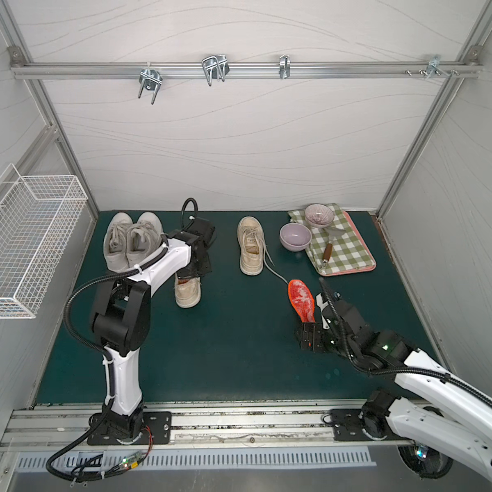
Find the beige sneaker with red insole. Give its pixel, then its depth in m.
(250, 229), 1.079 m
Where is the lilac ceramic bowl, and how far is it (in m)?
(294, 236), 1.125 m
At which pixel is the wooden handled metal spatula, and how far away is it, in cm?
(333, 233), 113.6 cm
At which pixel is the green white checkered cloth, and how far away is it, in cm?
(342, 254), 109.6 cm
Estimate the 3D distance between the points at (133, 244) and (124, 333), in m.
0.570
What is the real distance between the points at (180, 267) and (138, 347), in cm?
19.1
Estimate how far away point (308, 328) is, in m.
0.723
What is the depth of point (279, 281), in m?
1.043
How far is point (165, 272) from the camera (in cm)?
60.8
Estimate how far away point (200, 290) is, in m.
0.978
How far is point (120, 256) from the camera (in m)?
0.989
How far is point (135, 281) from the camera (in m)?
0.540
